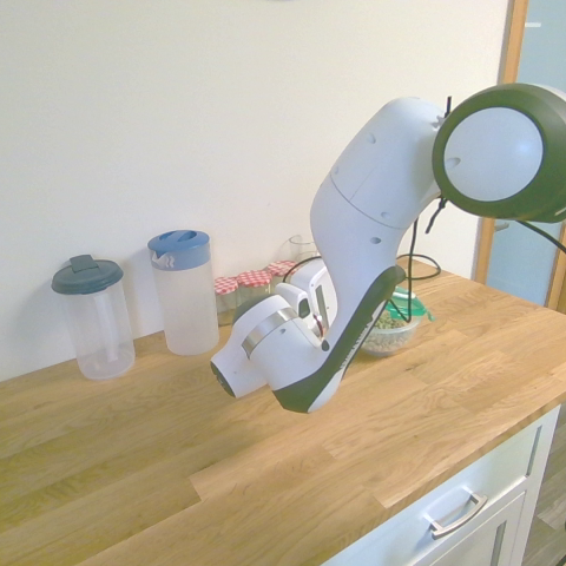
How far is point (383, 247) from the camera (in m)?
0.500
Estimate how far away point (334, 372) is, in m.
0.592
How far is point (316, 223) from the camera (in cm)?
51.4
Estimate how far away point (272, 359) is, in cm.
63.7
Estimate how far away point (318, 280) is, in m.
0.765
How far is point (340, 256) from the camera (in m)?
0.509
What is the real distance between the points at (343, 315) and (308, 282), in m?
0.217
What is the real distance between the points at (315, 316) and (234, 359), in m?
0.176
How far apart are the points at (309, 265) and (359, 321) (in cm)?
26.7
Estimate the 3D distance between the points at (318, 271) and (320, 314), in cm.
8.0
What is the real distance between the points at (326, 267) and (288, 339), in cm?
14.9
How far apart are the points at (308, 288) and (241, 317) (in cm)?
14.4
